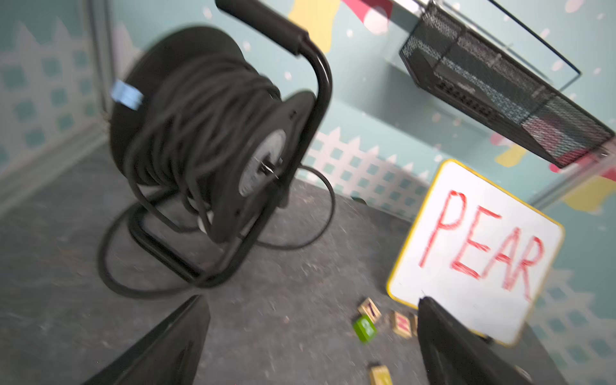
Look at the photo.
**Question:** How far should I advance the hand so its fingertips are level with the block @ (364,328)? Report lengths in cm. A rough figure will do. Tell me briefly.
**Answer:** The block @ (364,328): 16cm.

**Question:** Operator question: how far should I jog the arm left/right and up/down to center on the block @ (364,328)? Report lengths in cm. A rough figure will do. Tell me briefly.
**Answer:** Approximately 9cm to the right and 27cm down.

